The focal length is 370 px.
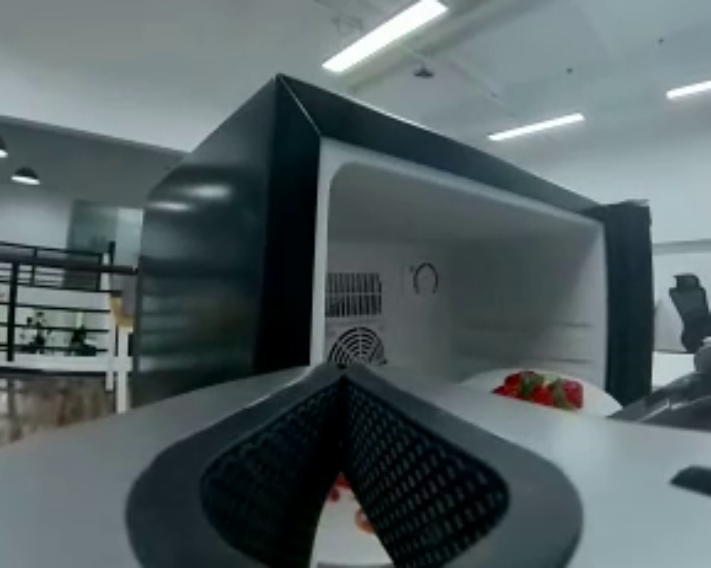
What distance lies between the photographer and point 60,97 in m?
2.31

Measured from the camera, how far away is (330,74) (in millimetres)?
3728

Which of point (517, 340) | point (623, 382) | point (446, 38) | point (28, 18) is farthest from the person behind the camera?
point (446, 38)

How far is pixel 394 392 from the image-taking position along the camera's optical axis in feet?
0.34

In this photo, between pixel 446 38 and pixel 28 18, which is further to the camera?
pixel 446 38

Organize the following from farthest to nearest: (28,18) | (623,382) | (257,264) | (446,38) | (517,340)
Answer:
(446,38) > (28,18) > (517,340) > (623,382) > (257,264)

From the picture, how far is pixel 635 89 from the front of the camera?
3.60m

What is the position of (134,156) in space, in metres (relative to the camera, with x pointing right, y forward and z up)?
(-2.665, 3.822, 1.418)

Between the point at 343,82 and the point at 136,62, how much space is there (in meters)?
2.30

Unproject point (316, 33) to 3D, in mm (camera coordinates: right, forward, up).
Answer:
(-381, 3080, 2450)

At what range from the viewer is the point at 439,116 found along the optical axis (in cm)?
457.3

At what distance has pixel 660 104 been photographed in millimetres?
3626

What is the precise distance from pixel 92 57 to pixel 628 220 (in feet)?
12.33

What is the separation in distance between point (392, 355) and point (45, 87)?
3.55m

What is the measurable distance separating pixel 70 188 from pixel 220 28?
2.64 metres

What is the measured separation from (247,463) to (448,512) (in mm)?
45

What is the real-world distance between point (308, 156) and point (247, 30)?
12.851 feet

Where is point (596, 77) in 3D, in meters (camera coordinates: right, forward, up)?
(2.899, 3.475, 2.252)

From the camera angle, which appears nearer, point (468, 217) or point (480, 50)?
point (468, 217)

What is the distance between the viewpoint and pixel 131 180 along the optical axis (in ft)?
12.94

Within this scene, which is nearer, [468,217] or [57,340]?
[468,217]

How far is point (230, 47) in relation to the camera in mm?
3085

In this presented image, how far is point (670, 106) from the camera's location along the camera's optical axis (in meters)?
3.54
